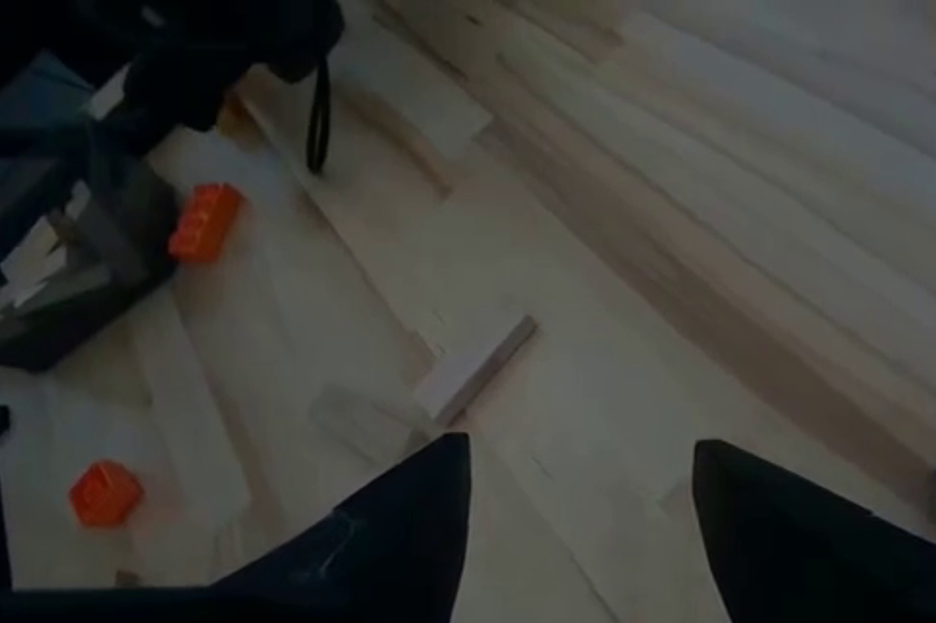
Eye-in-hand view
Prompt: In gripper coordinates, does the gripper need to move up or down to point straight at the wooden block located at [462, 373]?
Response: Down.

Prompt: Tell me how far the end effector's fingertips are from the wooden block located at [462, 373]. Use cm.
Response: 24.0 cm.

